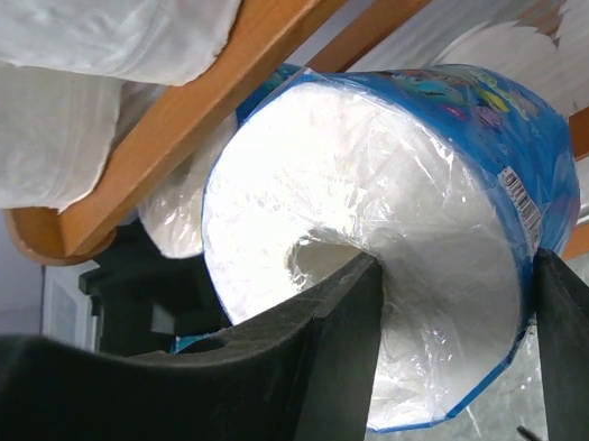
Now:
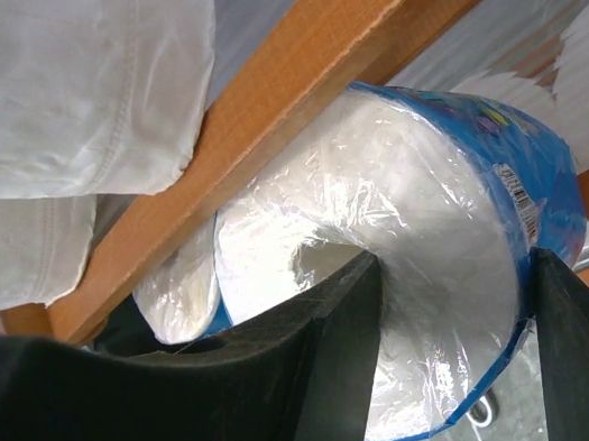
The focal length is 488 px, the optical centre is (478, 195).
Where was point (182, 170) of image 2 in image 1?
[215, 55]
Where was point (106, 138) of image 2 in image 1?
[153, 7]
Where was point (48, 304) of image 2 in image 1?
[62, 210]
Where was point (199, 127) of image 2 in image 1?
[235, 13]
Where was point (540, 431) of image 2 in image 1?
[522, 388]
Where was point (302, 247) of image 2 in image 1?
moved
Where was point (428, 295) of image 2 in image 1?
moved
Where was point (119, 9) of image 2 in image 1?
out of view
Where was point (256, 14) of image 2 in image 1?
out of view
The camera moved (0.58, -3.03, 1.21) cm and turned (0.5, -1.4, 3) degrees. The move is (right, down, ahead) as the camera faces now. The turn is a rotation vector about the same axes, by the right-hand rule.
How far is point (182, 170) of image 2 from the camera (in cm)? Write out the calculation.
Match in image 1: (215, 55)
Lens distortion: small
Corrected for the turn = (215, 55) rotated by (-0.5, 1.4, -3) degrees = (224, 75)
Parallax in y = 75 - 170 = -95 px
Pixels from centre = 75 - 195 = -120 px
Depth = (focal length * move down - pixels from centre * move ahead) / parallax = (488 * (-3.03) - (-120) * 1.21) / (-95) = (-1478.64 - (-145.2)) / (-95) = -1333.44 / (-95) = 14.0 cm
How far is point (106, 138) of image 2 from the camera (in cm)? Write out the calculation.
Match in image 1: (153, 7)
Lens distortion: too large to triangulate
Depth by eye ≈ 11.9 cm
